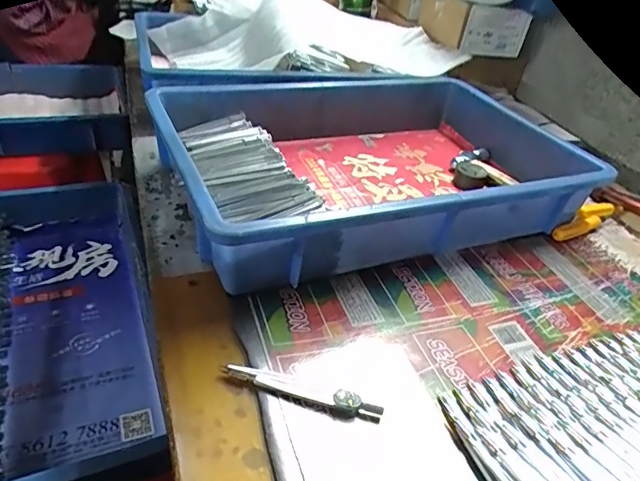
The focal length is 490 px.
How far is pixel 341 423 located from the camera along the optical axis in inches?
12.73

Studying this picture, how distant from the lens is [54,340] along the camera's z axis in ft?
1.771

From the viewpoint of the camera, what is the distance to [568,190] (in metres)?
0.481

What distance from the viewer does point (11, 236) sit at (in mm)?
638

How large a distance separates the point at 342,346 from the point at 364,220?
0.326ft

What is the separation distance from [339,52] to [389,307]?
449 millimetres

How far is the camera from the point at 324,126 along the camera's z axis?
635mm

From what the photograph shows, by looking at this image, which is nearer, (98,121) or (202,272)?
(202,272)

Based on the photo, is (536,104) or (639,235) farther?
(536,104)

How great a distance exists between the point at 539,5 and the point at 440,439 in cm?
64.2

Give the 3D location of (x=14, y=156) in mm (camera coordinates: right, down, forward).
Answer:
(-520, -143, 826)

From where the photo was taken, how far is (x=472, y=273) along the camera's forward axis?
463 millimetres

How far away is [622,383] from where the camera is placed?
357 mm

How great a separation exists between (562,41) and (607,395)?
56.3 cm

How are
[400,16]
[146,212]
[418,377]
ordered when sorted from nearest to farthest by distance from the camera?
[418,377] → [146,212] → [400,16]

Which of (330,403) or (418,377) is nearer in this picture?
(330,403)

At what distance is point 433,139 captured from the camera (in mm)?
686

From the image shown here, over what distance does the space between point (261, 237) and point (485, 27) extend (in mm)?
555

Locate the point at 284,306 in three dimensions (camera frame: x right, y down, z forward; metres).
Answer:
(-0.029, 0.054, 0.395)

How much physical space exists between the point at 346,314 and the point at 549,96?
58.1 cm

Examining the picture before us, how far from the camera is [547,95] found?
2.537 feet

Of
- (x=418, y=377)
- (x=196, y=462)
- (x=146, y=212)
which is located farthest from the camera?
(x=146, y=212)

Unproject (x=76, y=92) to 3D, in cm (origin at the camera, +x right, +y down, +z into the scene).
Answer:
(-49.6, -30.1, 98.8)
